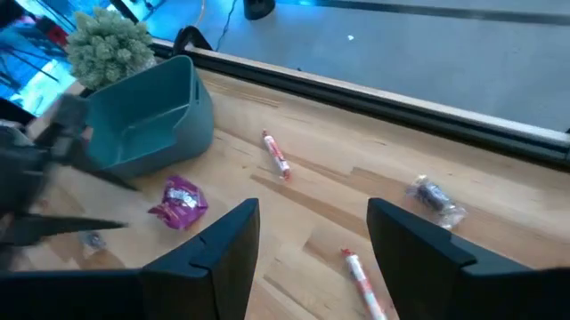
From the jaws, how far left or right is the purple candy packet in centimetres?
15 cm to the left
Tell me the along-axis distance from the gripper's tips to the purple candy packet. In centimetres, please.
23 cm
